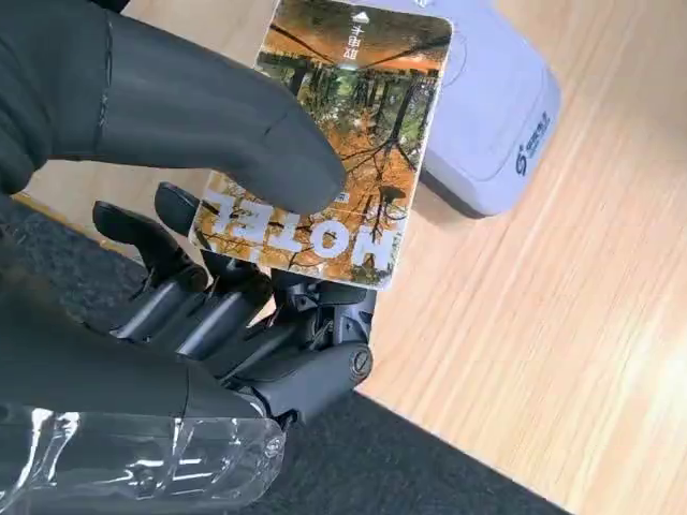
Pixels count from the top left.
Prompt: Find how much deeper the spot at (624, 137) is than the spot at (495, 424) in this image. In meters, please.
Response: The spot at (624, 137) sits 0.037 meters further back.

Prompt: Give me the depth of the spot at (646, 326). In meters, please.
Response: It's 0.262 meters away.

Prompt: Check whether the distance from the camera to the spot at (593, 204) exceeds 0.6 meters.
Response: No.

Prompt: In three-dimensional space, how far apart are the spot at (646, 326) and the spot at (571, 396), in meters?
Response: It comes to 0.065 meters.

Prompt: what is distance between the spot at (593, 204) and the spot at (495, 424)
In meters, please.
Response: I'd say 0.128 meters.

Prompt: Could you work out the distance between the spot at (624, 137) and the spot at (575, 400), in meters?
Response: I'd say 0.147 meters.

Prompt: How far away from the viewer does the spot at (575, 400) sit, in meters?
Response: I'd say 0.243 meters.

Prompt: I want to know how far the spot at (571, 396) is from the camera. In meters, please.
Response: The depth is 0.241 meters.

